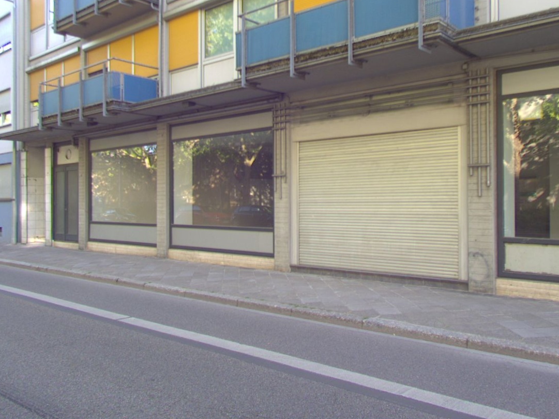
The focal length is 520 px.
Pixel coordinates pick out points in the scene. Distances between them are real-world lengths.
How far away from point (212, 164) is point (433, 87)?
12144 mm

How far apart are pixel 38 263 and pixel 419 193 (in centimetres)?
1007

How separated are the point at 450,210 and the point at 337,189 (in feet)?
7.12

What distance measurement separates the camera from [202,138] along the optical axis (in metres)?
12.2

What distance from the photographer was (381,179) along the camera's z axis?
30.2 feet

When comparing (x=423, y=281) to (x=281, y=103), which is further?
(x=281, y=103)

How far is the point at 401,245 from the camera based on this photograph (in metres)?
9.00

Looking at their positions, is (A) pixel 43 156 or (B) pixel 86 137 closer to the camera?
(B) pixel 86 137

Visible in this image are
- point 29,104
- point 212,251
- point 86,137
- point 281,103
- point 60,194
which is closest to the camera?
point 281,103

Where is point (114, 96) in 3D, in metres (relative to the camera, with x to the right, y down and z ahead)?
(-3.95, -2.61, 12.12)

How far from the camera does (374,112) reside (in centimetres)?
921

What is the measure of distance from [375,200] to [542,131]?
5540 millimetres

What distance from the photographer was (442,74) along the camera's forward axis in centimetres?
838

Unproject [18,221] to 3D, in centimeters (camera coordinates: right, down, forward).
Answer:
(-951, 43, 1855)

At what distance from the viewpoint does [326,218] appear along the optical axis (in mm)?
9987

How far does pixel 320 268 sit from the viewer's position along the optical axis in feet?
32.9

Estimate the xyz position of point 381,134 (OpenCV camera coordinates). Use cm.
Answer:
(182, -131, 921)

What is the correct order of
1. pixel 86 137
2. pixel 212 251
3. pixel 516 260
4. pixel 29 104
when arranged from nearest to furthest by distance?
pixel 516 260 < pixel 212 251 < pixel 86 137 < pixel 29 104

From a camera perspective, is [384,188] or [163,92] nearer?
[384,188]

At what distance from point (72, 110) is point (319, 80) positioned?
7.26m

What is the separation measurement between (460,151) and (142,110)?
7370 mm

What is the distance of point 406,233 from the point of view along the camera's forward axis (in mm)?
8889

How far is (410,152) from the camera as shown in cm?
881
